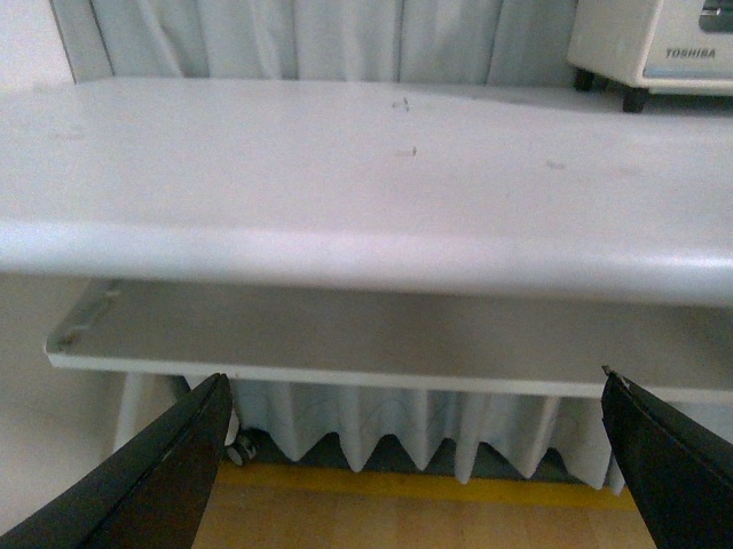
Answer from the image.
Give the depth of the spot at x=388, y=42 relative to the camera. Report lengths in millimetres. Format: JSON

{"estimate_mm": 574}

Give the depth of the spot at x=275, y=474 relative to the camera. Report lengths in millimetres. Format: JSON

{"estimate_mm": 927}

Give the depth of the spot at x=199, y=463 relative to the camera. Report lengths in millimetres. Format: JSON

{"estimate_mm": 85}

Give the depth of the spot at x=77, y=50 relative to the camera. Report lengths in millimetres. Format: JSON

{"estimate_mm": 582}

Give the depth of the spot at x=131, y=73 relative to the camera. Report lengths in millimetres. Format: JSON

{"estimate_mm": 613}

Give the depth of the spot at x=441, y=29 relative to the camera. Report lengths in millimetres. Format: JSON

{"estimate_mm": 567}

